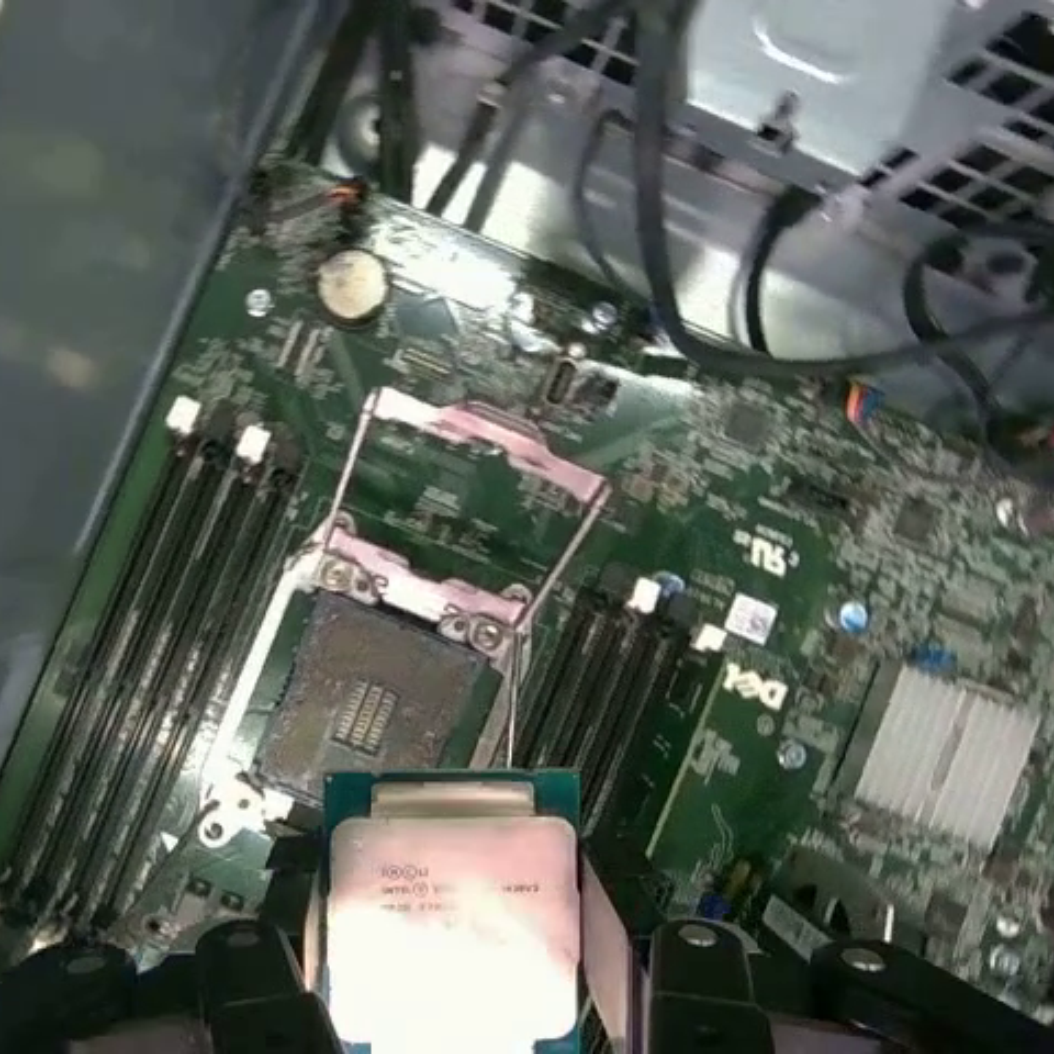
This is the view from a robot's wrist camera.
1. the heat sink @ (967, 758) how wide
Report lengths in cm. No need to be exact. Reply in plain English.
The physical width of the heat sink @ (967, 758) comes out to 4 centimeters.
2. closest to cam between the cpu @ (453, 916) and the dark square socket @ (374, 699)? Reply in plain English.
Depth-wise, of the cpu @ (453, 916) and the dark square socket @ (374, 699), the nearer is the cpu.
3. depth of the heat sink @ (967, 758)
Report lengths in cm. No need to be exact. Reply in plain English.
The heat sink @ (967, 758) sits 25 centimeters from the camera.
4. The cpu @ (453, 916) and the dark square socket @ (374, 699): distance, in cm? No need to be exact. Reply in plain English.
The vector from the cpu @ (453, 916) to the dark square socket @ (374, 699) has a length of 11 centimeters.
